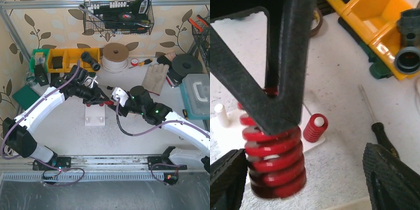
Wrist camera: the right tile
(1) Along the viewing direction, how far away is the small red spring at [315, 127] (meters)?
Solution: Close to 0.291 meters.
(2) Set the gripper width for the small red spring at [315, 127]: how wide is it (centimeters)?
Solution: Around 2.7 centimeters across.
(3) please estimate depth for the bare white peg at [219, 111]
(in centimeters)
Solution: Approximately 26.7 centimeters.
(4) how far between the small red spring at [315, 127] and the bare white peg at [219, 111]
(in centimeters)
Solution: That's roughly 13.8 centimeters.
